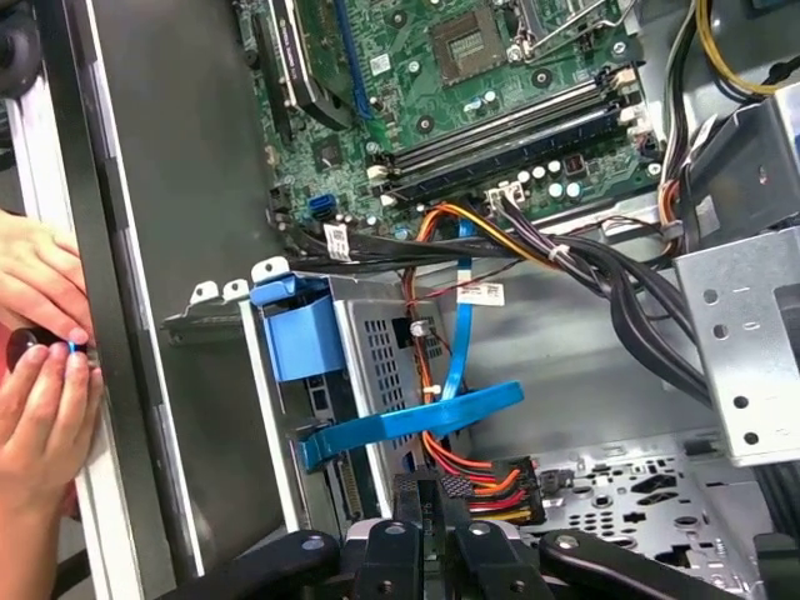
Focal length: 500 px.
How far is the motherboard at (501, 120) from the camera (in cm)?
33.6
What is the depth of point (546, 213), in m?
0.295
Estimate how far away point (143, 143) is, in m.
0.237
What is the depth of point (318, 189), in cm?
35.0
